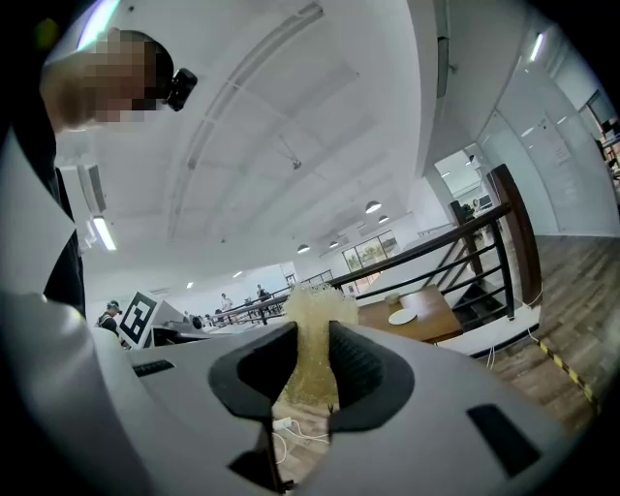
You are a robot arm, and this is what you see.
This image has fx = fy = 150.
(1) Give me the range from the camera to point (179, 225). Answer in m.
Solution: 3.22 m
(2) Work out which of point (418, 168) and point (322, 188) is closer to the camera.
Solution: point (418, 168)
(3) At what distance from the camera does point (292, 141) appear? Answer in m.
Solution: 2.71 m
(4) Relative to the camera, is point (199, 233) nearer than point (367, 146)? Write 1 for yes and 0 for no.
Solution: 0
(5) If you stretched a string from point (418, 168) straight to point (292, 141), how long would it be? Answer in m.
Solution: 2.77 m
